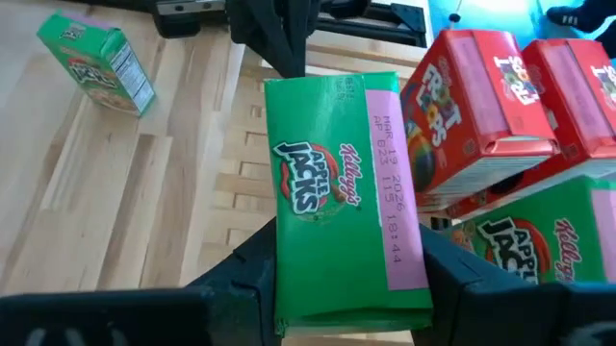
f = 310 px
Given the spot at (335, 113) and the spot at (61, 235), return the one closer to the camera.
spot at (335, 113)

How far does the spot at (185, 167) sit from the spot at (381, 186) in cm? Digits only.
38.3

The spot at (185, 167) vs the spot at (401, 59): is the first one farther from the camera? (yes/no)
yes

